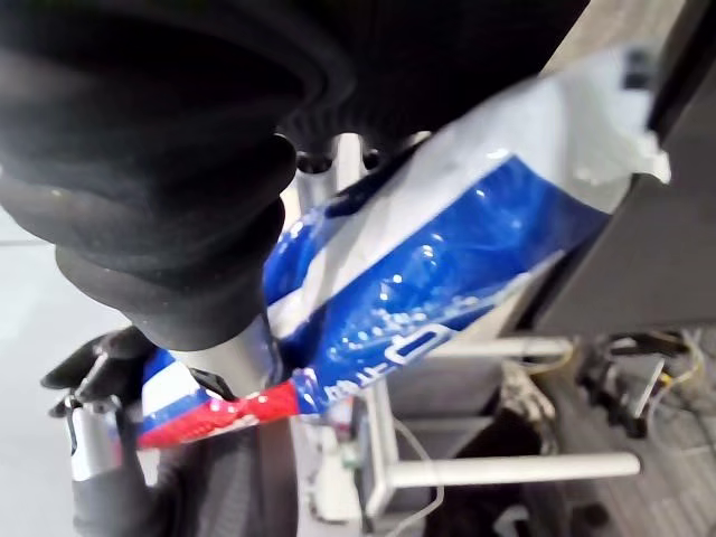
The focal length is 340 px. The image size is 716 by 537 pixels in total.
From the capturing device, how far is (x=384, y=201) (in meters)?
0.10

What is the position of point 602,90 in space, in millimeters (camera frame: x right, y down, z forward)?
(55, -41, 73)

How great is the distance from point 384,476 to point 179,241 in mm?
995

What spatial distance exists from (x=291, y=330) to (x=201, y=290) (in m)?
0.05

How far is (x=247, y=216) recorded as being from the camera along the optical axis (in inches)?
2.47

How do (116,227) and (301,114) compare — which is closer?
(116,227)

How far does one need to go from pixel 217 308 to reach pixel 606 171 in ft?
0.33

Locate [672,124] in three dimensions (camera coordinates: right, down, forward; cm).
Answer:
(21.7, -10.6, 22.5)

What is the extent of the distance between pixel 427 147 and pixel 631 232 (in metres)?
0.30

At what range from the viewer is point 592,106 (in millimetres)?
74

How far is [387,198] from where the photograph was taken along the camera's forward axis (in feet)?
0.32

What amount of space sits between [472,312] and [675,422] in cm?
107.4

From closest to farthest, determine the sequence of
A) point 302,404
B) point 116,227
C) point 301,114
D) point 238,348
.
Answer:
1. point 116,227
2. point 301,114
3. point 238,348
4. point 302,404

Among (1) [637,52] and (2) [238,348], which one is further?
(2) [238,348]

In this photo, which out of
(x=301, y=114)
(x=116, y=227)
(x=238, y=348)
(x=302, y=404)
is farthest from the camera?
(x=302, y=404)

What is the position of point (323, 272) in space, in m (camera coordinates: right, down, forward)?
(-0.008, -0.003, 0.105)

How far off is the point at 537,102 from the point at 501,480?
107.9cm

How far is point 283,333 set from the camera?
0.12 m

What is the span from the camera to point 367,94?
75mm

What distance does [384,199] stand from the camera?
0.10 metres

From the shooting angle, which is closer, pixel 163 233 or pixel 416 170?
pixel 163 233

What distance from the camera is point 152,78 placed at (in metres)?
0.04

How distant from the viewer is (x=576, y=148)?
0.08 m
